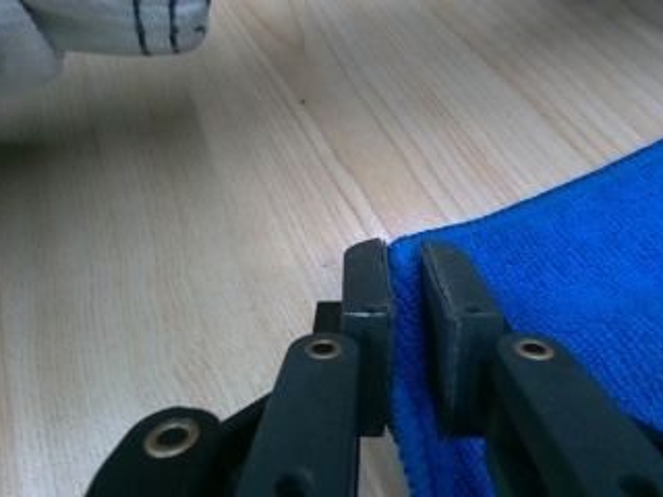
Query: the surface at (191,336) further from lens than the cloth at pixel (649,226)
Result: yes
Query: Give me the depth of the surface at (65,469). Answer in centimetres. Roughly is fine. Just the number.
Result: 11
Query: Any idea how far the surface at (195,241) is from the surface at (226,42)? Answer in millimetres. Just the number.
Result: 91
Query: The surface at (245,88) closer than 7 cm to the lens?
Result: no
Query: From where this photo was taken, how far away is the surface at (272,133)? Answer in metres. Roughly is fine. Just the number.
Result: 0.16
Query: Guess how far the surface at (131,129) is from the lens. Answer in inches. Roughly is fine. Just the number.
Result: 7
